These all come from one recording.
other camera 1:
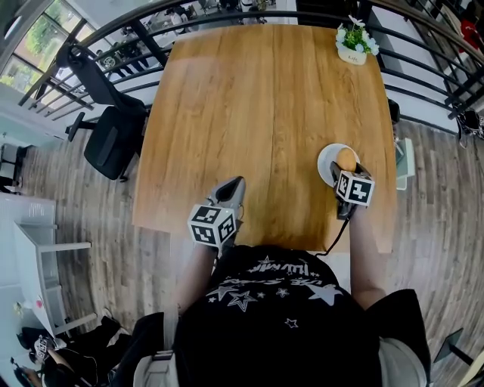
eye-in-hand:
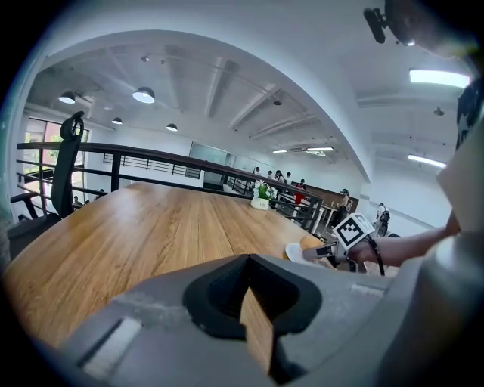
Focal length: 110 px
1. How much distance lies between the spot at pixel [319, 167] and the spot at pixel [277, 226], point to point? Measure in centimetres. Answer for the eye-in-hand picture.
The distance of the spot at pixel [319, 167] from the spot at pixel [277, 226] is about 555.3 cm.
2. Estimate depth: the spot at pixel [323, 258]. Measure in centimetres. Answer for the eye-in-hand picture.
The camera depth at the spot at pixel [323, 258] is 32.5 cm.
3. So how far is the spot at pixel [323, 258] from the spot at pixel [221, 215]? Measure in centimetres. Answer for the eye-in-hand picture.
The actual distance between the spot at pixel [323, 258] and the spot at pixel [221, 215] is close to 44.2 cm.
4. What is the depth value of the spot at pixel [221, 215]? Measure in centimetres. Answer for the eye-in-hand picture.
The distance between the lens and the spot at pixel [221, 215] is 51.1 cm.
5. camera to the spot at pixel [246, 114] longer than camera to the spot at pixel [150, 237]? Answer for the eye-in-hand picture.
Yes.
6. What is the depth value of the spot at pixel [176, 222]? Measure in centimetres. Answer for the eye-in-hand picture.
The spot at pixel [176, 222] has a depth from the camera of 34.4 cm.
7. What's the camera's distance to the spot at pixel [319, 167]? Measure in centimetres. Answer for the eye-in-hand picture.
The spot at pixel [319, 167] lies at roughly 473.7 cm from the camera.
